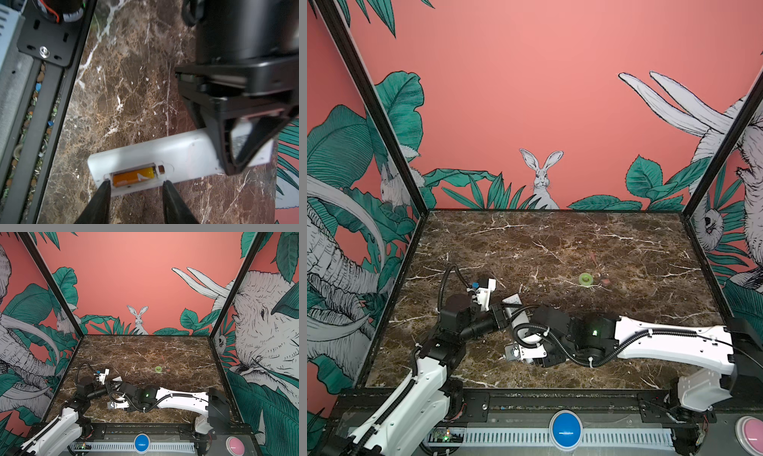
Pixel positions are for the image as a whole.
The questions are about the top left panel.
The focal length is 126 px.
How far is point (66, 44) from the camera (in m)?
0.20
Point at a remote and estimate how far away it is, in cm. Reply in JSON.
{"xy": [171, 153], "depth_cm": 11.9}
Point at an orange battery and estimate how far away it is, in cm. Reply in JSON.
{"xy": [133, 177], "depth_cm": 12.7}
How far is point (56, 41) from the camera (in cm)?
19.9
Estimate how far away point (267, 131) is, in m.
0.10
